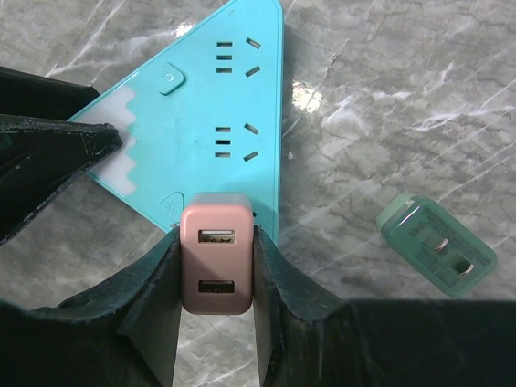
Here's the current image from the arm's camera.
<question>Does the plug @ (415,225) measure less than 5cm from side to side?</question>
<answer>yes</answer>
